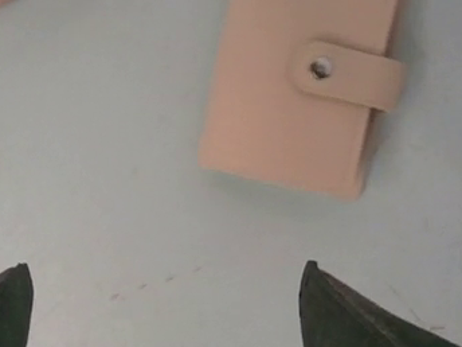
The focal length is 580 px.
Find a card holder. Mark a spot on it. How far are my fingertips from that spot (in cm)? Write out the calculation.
Where the fingertips would meet: at (163, 278), depth ~ 14.9 cm
Card holder: at (305, 77), depth ~ 24.7 cm
Ahead = object depth - fingertip depth = 24.7 - 14.9 = 9.8 cm
Right of the fingertips ~ 5.9 cm
Down from the fingertips ~ -7.5 cm
Straight-line distance = sqrt(ahead**2 + right**2 + down**2) = sqrt(9.8**2 + 5.9**2 + (-7.5)**2) = 13.7 cm
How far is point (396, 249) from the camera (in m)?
0.27
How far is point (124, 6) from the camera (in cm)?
28.9
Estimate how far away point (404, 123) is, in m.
0.26
